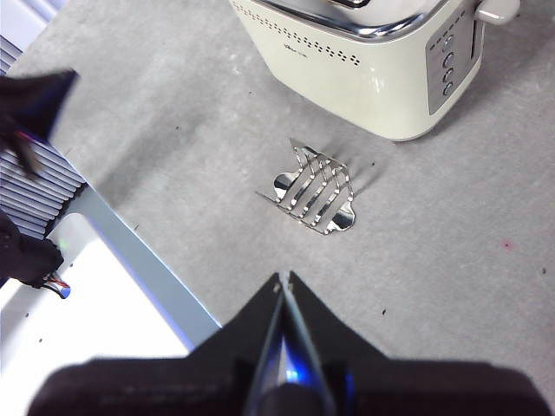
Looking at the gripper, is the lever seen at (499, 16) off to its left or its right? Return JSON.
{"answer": "right"}
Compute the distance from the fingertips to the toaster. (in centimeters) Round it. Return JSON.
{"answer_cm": 25}
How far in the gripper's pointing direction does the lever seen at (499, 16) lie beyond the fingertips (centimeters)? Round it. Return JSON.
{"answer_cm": 24}
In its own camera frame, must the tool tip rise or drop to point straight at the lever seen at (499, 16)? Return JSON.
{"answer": "up"}
